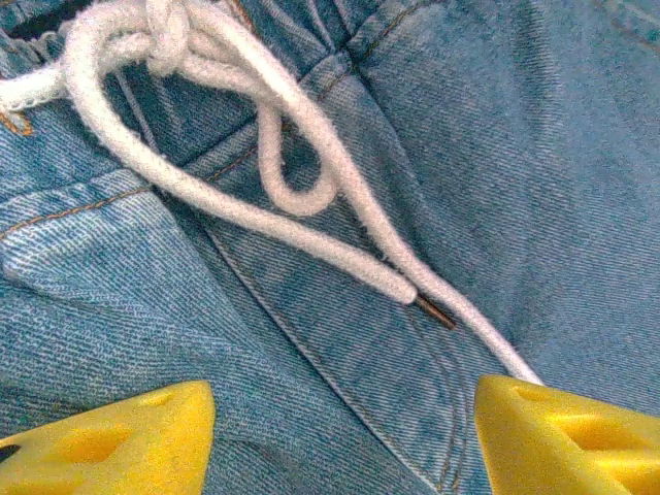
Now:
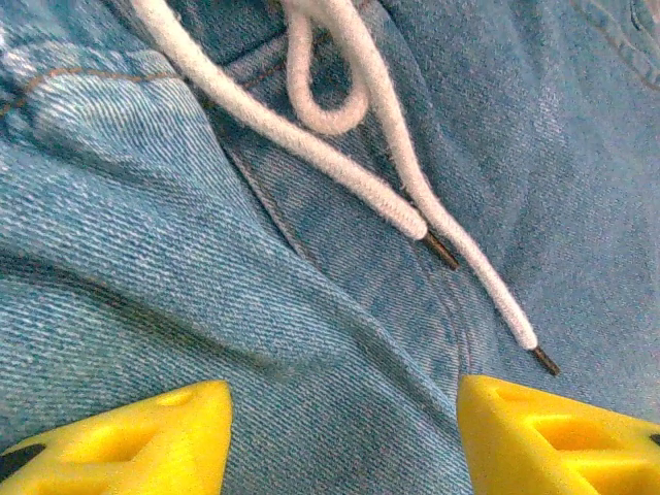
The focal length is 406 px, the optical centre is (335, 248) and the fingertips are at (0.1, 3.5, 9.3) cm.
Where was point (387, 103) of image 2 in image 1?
[351, 189]
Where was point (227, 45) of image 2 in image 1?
[203, 135]
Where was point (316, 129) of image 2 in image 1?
[288, 211]
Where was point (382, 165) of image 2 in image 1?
[364, 237]
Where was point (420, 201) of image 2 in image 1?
[405, 269]
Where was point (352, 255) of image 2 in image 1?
[335, 321]
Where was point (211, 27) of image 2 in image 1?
[188, 120]
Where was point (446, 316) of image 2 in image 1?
[440, 376]
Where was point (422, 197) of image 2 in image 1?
[406, 266]
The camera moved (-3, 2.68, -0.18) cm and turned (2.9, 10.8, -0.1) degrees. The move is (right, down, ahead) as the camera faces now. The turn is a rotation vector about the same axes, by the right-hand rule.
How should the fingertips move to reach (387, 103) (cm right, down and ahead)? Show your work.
In image 1: (351, 189)
Lens distortion: small
With the camera's turn undone = (351, 189) rotated by (-2.9, -10.8, 0.1) degrees = (274, 209)
Parallax in x = 274 - 387 = -113 px
Pixels from centre = 274 - 335 = -61 px
Depth = (focal length * move right - pixels from centre * move ahead) / parallax = (406 * (-3) - (-61) * (-0.18)) / (-113) = (-1218 - 10.98) / (-113) = -1228.98 / (-113) = 10.9 cm
Right of the camera = (x - centre x) * depth / focal length = (387 - 335) * 10.9 / 406 = 1.4 cm
Down from the camera = (y - centre y) * depth / focal length = (103 - 248) * 10.9 / 406 = -3.9 cm
Offset = (right, down, depth) - fingertips = (1.4, -3.9, 10.9) - (0.1, 3.5, 9.3) = (1.3, -7.4, 1.6) cm
If I closed now, would that point be between the fingertips? no
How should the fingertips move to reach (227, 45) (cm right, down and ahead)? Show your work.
In image 1: (203, 135)
Lens distortion: small
With the camera's turn undone = (203, 135) rotated by (-2.9, -10.8, 0.1) degrees = (114, 148)
Parallax in x = 114 - 227 = -113 px
Pixels from centre = 114 - 335 = -221 px
Depth = (focal length * move right - pixels from centre * move ahead) / parallax = (406 * (-3) - (-221) * (-0.18)) / (-113) = (-1218 - 39.78) / (-113) = -1257.78 / (-113) = 11.1 cm
Right of the camera = (x - centre x) * depth / focal length = (227 - 335) * 11.1 / 406 = -3.0 cm
Down from the camera = (y - centre y) * depth / focal length = (45 - 248) * 11.1 / 406 = -5.5 cm
Offset = (right, down, depth) - fingertips = (-3.0, -5.5, 11.1) - (0.1, 3.5, 9.3) = (-3.1, -9.0, 1.8) cm
If I closed now, would that point be between the fingertips? no
